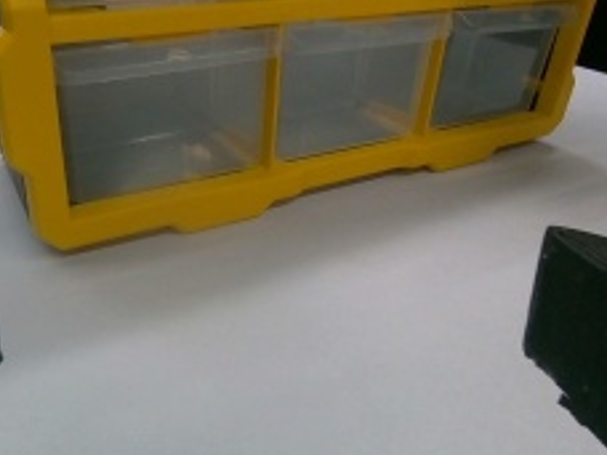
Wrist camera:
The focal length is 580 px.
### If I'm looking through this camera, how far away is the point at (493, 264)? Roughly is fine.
about 33 cm

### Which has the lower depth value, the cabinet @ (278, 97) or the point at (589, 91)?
the cabinet @ (278, 97)

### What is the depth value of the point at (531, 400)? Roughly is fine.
about 25 cm

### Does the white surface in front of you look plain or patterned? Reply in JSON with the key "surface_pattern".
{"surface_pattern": "plain"}

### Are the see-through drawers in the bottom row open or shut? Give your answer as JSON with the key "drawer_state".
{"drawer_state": "shut"}

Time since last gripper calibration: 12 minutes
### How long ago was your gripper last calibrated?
My gripper was last calibrated 12 minutes ago.

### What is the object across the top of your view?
It is a yellow storage organizer with clear plastic drawers.

